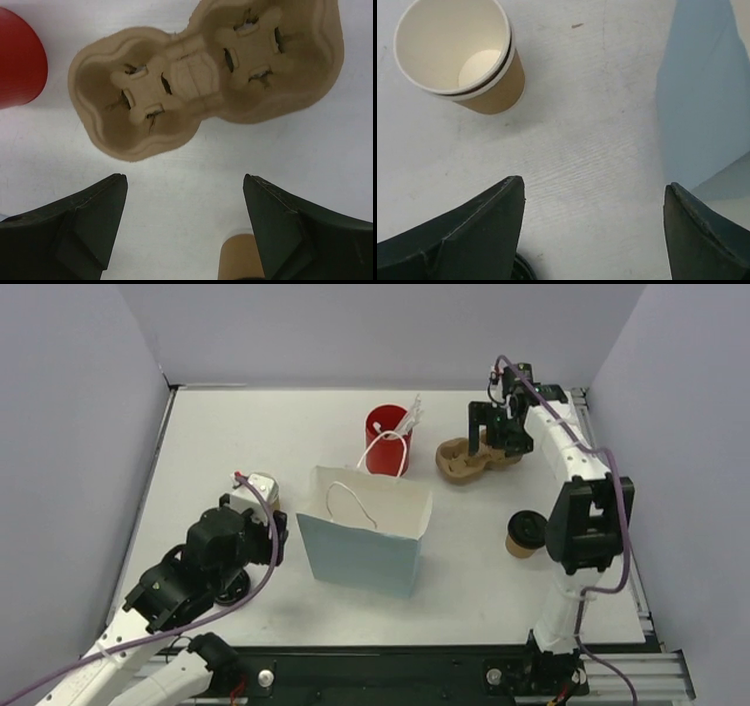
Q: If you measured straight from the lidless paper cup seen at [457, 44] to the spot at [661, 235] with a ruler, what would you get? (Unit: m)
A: 0.252 m
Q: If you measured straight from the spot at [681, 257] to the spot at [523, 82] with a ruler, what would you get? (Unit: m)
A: 0.286 m
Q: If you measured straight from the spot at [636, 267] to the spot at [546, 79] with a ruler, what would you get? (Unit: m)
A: 0.200 m
